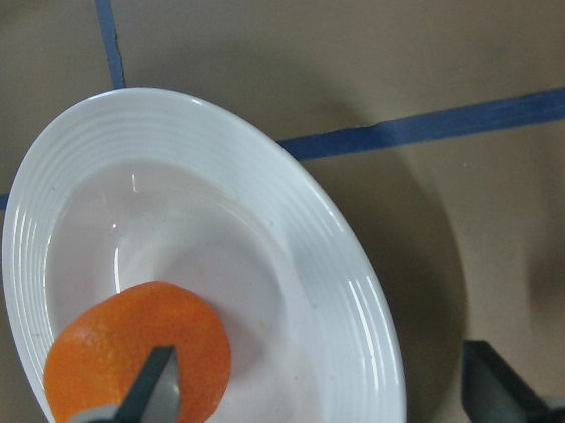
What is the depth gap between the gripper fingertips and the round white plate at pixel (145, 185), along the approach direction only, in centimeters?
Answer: Looks like 6cm.
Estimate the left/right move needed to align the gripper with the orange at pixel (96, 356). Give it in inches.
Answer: Approximately 3in to the left.
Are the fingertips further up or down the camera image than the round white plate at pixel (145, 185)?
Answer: The fingertips are further down in the camera image.
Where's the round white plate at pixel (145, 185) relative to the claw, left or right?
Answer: Hmm, left.
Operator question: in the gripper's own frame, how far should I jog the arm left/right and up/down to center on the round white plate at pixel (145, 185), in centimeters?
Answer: The gripper should go 8cm to the left and 5cm up.
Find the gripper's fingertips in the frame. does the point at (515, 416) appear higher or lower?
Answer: The point at (515, 416) is lower in the frame.
